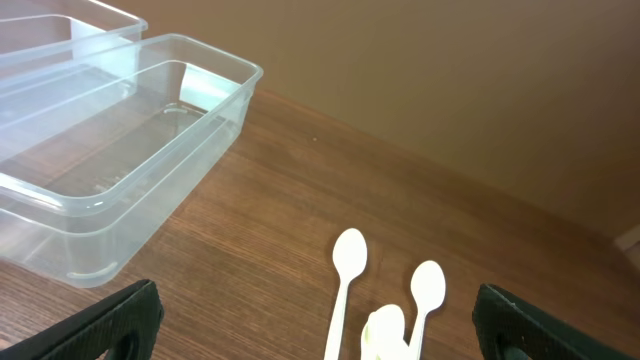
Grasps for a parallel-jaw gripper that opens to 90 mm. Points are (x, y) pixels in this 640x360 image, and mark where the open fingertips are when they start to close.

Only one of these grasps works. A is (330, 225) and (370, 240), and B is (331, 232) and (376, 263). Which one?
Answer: B

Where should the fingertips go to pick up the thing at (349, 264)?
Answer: [[325, 252], [369, 269]]

